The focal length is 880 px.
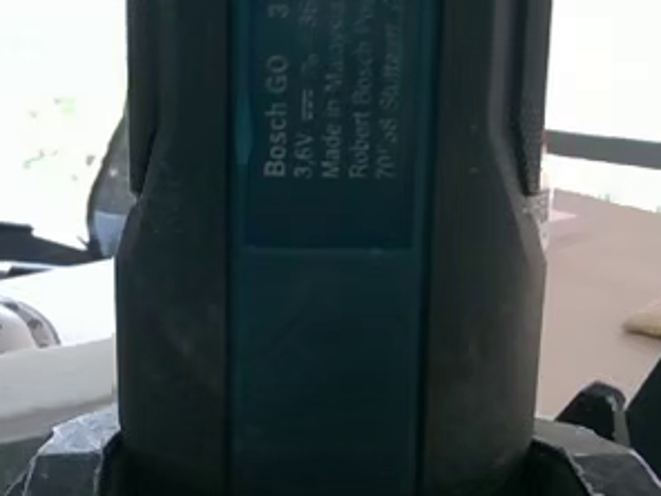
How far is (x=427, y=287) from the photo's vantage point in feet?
0.22

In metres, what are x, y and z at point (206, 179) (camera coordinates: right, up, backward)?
(-0.010, 0.005, -0.067)

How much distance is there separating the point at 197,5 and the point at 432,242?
0.082ft

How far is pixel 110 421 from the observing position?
0.08 metres

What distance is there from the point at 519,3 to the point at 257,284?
0.03 metres

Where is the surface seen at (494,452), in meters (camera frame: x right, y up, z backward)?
(0.013, -0.017, -0.072)

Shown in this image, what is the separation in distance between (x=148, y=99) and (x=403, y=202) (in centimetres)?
2.2

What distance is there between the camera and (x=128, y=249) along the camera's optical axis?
0.07 m

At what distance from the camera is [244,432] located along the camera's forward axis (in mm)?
68

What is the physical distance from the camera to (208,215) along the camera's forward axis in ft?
0.22

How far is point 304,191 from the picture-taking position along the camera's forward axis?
0.07 meters

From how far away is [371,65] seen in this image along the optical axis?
0.07 metres

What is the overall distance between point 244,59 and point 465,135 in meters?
0.02

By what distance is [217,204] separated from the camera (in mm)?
66

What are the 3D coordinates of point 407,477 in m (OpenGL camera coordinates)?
(0.006, -0.018, -0.068)

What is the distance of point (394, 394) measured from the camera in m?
0.07
